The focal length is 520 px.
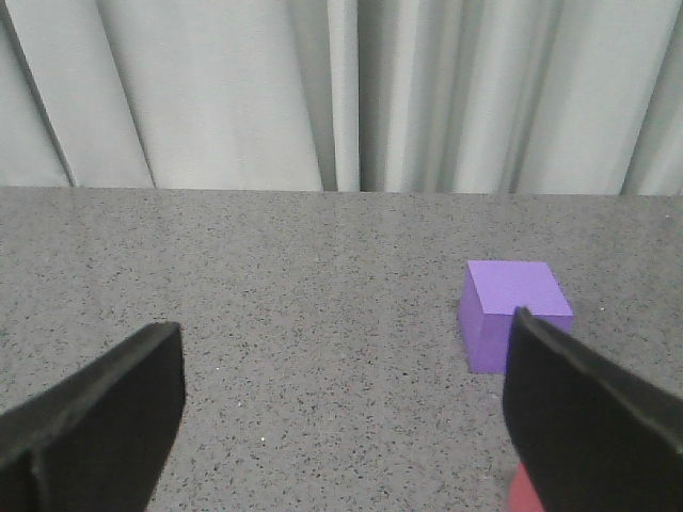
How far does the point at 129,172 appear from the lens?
599 mm

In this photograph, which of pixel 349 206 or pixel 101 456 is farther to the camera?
pixel 349 206

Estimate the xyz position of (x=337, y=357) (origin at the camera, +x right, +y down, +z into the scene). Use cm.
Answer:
(-0.4, 9.6, 40.0)

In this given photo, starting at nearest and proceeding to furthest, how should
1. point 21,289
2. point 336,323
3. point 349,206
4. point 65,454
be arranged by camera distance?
point 65,454 < point 336,323 < point 21,289 < point 349,206

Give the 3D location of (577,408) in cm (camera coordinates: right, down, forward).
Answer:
(3.7, 2.7, 8.2)

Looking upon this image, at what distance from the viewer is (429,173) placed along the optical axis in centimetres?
65.2

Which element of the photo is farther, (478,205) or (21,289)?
(478,205)

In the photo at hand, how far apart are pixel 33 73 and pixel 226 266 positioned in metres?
0.276

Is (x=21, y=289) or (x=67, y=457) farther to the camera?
(x=21, y=289)

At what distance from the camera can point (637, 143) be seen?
601 mm

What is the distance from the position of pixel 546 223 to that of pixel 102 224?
0.467 m

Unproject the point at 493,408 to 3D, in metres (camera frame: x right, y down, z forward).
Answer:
(0.104, 0.121, 0.363)

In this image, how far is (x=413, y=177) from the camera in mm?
635

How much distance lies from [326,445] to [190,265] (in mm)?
229

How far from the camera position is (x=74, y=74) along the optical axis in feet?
1.731

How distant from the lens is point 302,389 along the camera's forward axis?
1.229ft

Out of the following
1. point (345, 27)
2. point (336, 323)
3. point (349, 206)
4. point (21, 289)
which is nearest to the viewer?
point (336, 323)

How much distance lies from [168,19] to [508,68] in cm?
34.9

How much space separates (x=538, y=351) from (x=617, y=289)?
17.13 inches

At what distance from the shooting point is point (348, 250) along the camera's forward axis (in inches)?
20.30

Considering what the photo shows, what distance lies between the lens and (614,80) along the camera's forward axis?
54.6 centimetres

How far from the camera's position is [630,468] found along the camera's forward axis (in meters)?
0.071

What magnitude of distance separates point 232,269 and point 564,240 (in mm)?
332
